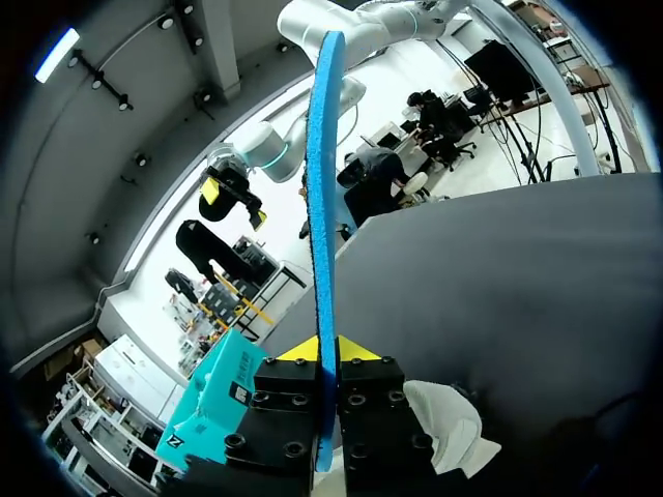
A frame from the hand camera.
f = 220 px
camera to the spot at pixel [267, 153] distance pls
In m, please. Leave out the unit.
0.51
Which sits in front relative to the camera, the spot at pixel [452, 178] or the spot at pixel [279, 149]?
spot at pixel [279, 149]
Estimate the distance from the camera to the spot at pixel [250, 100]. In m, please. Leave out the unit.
2.52
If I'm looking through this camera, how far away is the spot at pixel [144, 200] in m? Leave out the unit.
2.28
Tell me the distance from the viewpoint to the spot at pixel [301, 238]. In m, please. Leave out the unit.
2.91
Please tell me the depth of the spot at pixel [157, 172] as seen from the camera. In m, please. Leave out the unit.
2.29
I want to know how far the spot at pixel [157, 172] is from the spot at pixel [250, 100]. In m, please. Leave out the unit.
1.72
